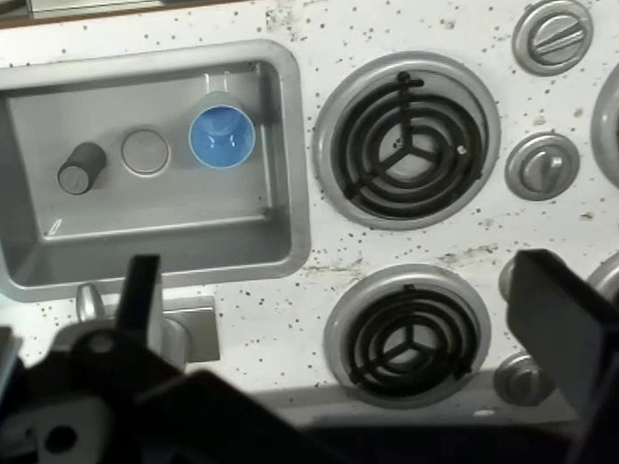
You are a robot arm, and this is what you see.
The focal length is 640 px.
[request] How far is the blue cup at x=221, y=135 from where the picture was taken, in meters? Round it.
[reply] 0.47 m
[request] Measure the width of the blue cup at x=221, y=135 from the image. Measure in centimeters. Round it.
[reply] 5 cm
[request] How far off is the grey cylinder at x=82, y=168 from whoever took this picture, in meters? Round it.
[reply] 0.48 m
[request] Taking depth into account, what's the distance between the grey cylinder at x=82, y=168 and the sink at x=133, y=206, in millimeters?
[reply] 82 mm
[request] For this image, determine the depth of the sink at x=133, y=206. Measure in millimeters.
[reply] 553 mm
